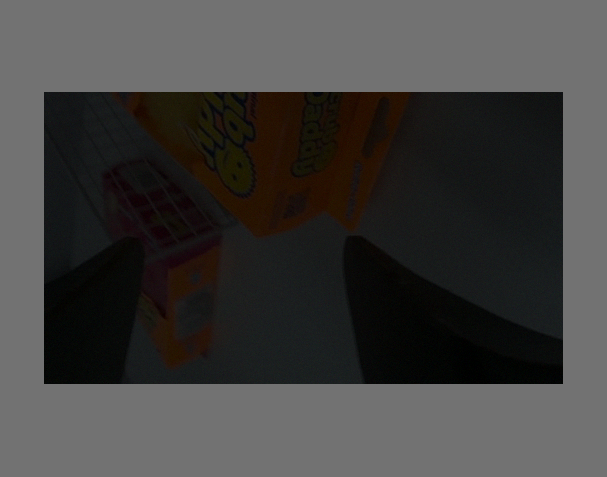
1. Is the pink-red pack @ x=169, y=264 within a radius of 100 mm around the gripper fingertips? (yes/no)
No
